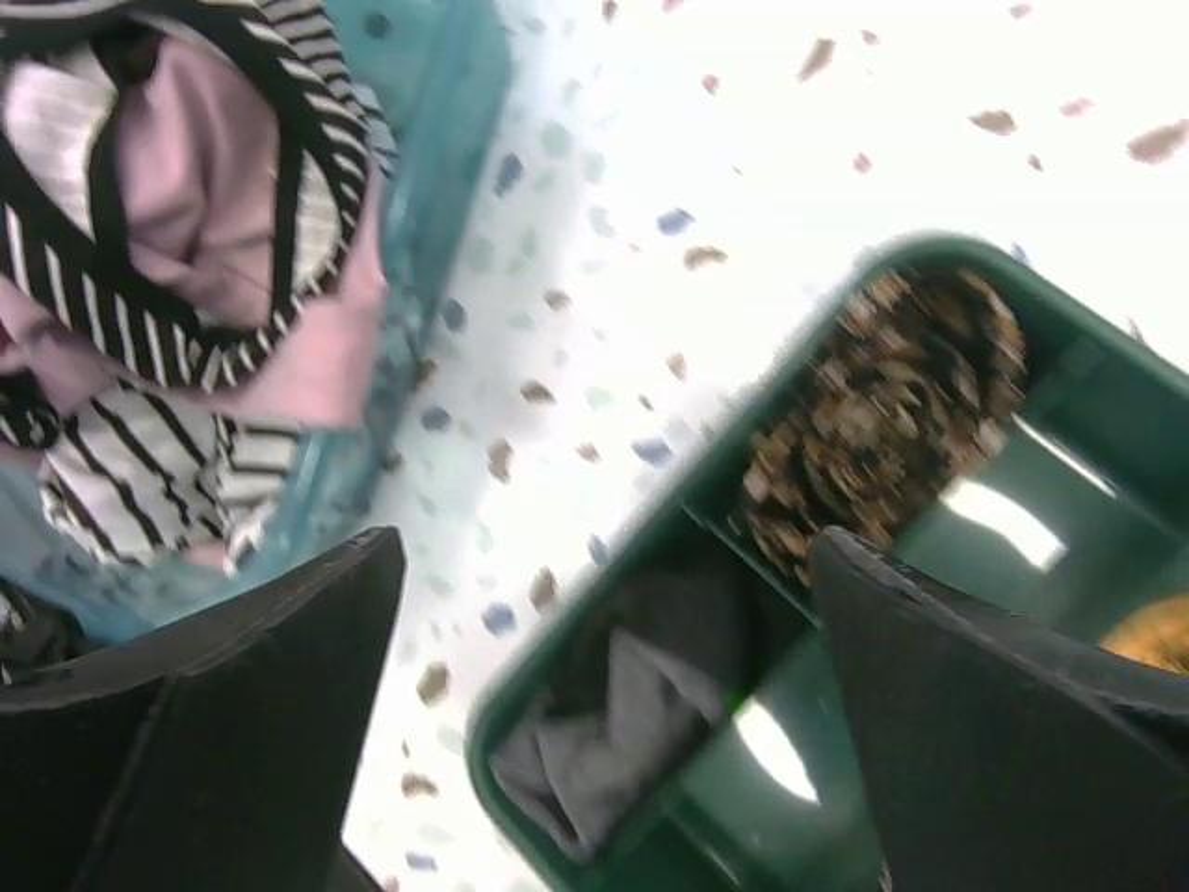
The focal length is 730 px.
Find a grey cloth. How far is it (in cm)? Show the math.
Pixel: (641, 695)
Edges: (523, 811), (735, 588)
Apparent size = √((735 - 523)² + (811 - 588)²) = 308 px
True size ≈ 10.4 cm
Depth = focal length · true size / apparent size = 730 · 10.4 / 308 = 24.6 cm
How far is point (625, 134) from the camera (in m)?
0.338
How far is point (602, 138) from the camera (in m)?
0.341
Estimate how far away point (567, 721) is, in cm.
25.2
